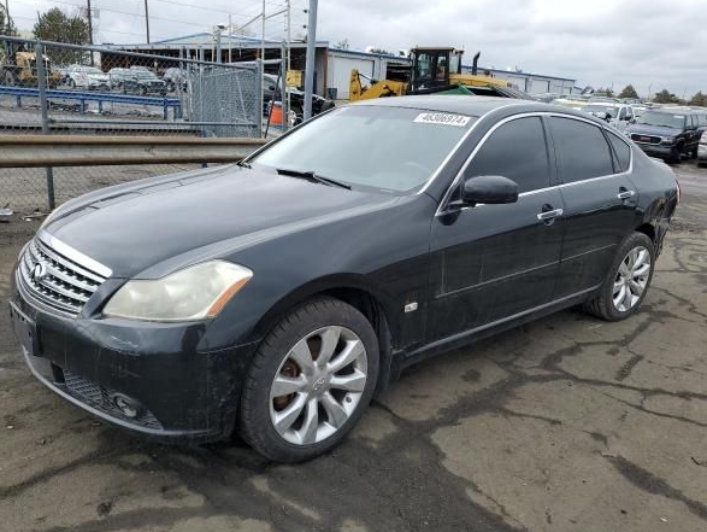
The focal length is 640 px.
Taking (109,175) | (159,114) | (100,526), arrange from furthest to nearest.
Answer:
(159,114)
(109,175)
(100,526)

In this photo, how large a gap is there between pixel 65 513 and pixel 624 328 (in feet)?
13.0

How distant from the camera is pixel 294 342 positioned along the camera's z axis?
2.65 m

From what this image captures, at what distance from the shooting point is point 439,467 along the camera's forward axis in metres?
2.89

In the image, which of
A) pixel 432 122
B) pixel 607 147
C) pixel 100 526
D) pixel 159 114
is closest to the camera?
pixel 100 526

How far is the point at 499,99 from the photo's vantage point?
418 centimetres

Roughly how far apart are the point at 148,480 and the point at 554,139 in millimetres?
3090

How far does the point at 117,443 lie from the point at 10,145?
13.8 feet

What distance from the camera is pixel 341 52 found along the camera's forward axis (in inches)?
1620

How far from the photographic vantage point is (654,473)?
2936mm

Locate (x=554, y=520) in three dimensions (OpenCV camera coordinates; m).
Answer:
(0.82, 1.04, 2.58)

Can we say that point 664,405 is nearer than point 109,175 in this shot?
Yes

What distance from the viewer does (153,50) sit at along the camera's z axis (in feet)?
136

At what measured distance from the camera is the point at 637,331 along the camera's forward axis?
15.6 ft

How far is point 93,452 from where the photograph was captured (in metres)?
2.84

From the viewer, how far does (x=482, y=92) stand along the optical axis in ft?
59.6

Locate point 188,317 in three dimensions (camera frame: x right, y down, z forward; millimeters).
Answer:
(-628, 197, 2432)

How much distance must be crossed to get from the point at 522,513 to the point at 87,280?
2022 mm

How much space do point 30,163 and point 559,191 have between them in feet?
16.1

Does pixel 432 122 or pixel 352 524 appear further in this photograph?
pixel 432 122

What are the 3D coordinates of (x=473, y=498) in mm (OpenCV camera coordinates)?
(511, 987, 2685)

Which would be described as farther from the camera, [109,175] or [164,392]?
[109,175]

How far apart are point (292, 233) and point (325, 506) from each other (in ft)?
3.73
